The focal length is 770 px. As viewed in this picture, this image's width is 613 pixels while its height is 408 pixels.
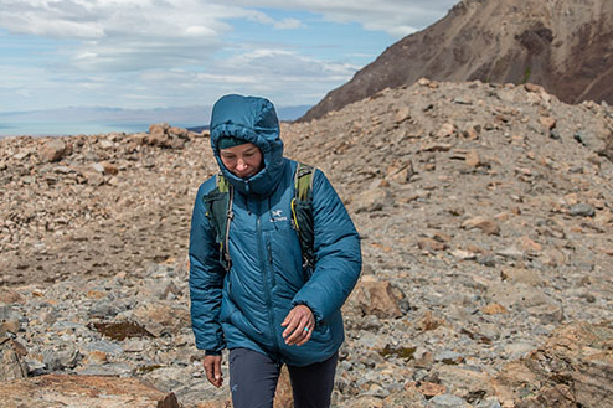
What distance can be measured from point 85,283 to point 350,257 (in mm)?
8021

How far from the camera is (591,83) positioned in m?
76.9

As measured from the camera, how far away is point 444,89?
24.4 m

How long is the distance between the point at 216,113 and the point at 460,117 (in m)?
18.1

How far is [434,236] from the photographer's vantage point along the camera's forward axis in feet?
44.0

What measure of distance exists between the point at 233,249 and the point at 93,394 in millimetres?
1089

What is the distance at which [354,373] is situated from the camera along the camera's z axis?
7.91 m

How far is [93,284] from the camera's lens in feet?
36.7

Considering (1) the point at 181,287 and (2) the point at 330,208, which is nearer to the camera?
(2) the point at 330,208

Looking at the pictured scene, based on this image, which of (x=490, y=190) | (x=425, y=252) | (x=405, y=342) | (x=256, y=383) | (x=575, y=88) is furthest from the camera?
(x=575, y=88)

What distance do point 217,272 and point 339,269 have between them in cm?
74

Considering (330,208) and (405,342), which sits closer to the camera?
(330,208)

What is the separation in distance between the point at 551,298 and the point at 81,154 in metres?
14.1

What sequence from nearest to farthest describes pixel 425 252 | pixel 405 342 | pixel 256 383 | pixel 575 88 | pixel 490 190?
pixel 256 383 → pixel 405 342 → pixel 425 252 → pixel 490 190 → pixel 575 88

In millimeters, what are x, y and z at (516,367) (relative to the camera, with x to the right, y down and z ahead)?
(1890, 1469, 6939)

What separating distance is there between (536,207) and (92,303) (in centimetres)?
989

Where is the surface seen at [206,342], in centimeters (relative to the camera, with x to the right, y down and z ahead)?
(-56, 78, 437)

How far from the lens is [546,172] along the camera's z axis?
60.7ft

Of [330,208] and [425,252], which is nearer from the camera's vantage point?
[330,208]

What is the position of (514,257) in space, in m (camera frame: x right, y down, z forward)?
(3.45, 0.88, 12.81)

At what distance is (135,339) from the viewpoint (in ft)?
28.1

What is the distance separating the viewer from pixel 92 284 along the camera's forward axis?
1119 centimetres

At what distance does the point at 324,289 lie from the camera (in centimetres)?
403
